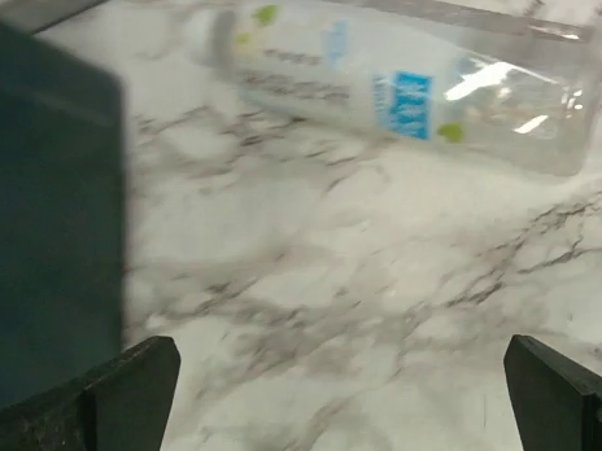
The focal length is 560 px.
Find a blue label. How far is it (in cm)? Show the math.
Position in the image: (410, 106)
Endpoints: (409, 136), (411, 74)
Span in pixels = √((411 − 409)² + (136 − 74)²) = 62 px
True span ≈ 2.8 cm
Depth = focal length × true span ÷ span in pixels = 560 × 2.8 ÷ 62 = 25.3 cm
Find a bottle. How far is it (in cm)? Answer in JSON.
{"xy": [449, 74], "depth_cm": 23.2}
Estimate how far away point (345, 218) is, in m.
0.32
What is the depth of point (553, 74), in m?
0.22
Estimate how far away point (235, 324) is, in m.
0.34
